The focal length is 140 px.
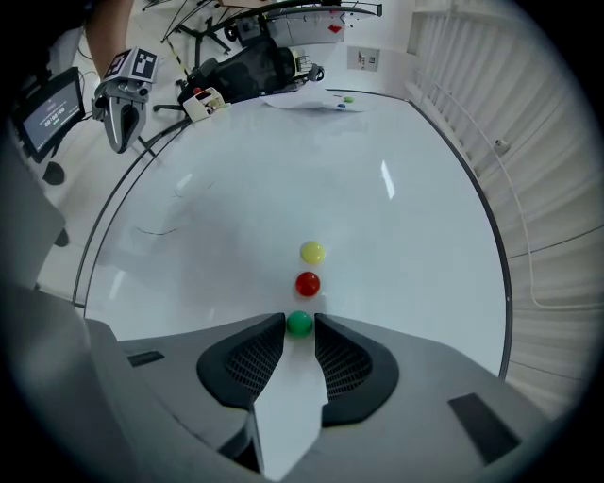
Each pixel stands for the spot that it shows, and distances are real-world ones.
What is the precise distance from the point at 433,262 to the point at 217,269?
0.771ft

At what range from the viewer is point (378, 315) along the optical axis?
4.27 inches

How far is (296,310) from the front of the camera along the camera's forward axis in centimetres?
11.9

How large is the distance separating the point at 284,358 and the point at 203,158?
1.266 feet

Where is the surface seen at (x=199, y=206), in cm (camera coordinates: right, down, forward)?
(-16.0, -5.4, 19.1)

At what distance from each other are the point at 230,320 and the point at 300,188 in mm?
170

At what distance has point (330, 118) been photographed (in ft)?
0.83

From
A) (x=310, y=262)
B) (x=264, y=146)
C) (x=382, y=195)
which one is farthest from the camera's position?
(x=264, y=146)

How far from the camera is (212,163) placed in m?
0.24

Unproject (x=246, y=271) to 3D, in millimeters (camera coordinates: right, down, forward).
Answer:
(-58, 31, 140)

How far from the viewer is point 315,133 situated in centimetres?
23.0

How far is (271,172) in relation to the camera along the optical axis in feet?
0.64

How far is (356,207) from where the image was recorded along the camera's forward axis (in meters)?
0.15

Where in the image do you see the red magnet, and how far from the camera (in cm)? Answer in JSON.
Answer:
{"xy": [308, 284], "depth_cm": 12.1}

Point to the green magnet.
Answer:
[299, 324]

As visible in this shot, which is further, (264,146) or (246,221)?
(264,146)

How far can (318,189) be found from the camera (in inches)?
6.74

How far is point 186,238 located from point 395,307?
0.867 ft
